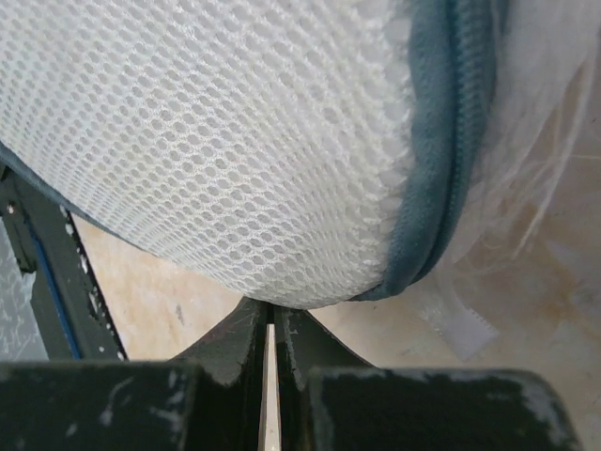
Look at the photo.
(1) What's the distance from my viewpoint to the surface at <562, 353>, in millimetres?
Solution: 121 mm
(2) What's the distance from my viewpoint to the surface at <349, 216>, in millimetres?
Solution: 86 mm
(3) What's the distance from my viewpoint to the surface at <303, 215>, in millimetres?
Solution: 91 mm
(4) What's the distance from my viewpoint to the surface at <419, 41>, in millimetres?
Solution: 68 mm
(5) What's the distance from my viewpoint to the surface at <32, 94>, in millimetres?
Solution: 100 mm
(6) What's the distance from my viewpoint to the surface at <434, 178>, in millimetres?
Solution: 76 mm
